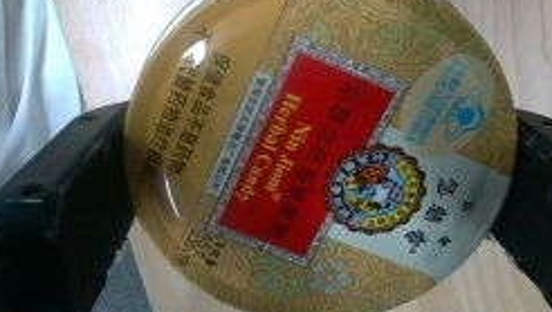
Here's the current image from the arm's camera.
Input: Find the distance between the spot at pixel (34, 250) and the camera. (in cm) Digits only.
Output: 6.7
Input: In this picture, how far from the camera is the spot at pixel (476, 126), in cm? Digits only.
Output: 8.3
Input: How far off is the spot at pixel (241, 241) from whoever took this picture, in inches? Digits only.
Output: 3.5
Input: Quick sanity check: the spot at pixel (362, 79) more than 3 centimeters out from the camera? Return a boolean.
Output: true
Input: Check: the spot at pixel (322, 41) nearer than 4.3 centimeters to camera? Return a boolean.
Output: false
